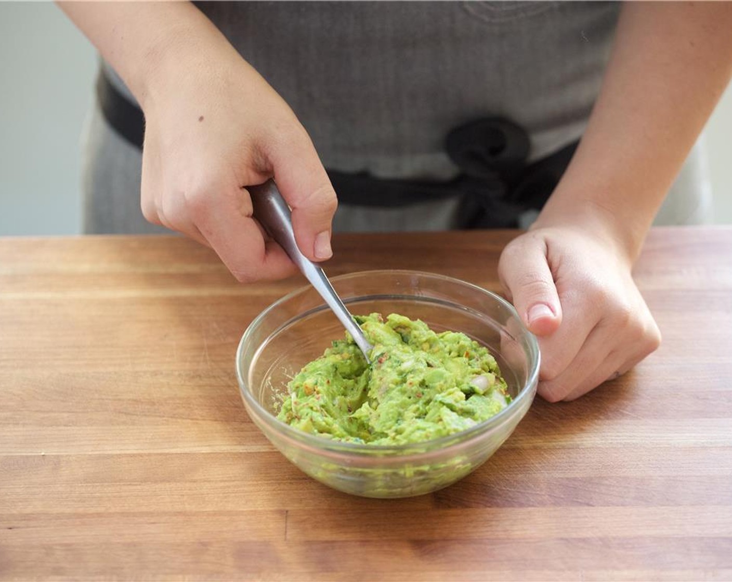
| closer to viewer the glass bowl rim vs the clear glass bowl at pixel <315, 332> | glass bowl rim |
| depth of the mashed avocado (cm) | 63.0 |
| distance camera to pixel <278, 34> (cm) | 82.1 |
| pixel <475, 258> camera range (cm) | 81.5 |
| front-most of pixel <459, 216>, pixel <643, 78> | pixel <643, 78> |
